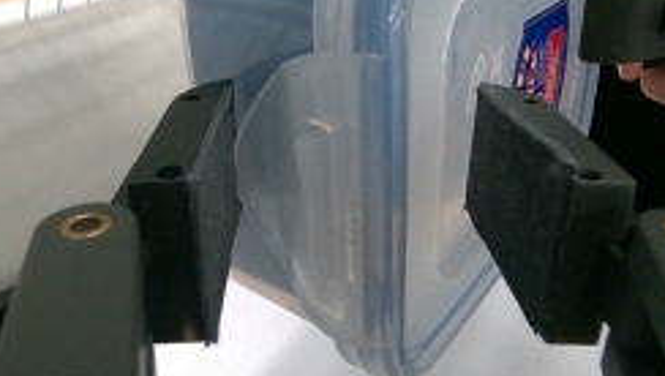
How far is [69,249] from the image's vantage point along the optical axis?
68 millimetres

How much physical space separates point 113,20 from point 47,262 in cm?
39.2

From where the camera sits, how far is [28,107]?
0.341 m

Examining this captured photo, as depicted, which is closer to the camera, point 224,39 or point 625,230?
point 625,230

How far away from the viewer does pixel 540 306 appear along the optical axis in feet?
0.287

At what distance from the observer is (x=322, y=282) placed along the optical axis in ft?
0.417

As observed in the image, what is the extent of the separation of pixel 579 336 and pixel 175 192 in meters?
0.061

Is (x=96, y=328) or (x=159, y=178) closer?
(x=96, y=328)

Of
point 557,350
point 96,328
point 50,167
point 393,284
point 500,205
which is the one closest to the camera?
point 96,328

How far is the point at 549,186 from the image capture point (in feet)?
0.273

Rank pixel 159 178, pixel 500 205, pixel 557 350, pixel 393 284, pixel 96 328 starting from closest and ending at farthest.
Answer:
1. pixel 96 328
2. pixel 159 178
3. pixel 500 205
4. pixel 393 284
5. pixel 557 350

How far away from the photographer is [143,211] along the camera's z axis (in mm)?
79

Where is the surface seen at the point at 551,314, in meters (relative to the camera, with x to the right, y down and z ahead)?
(0.031, 0.018, 0.087)

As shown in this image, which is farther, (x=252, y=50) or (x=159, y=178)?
(x=252, y=50)

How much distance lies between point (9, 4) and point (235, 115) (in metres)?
0.344

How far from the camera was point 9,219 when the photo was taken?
0.982 feet

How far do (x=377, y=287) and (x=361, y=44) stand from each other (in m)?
0.050

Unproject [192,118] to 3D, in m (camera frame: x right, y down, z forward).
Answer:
(-0.023, -0.011, 0.095)

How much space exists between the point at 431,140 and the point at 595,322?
0.044 meters

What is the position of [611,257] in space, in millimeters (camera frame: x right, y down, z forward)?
(36, 9, 78)

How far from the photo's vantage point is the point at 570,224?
0.079 meters

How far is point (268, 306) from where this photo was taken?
1.146 feet

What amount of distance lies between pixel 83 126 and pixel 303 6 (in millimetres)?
285
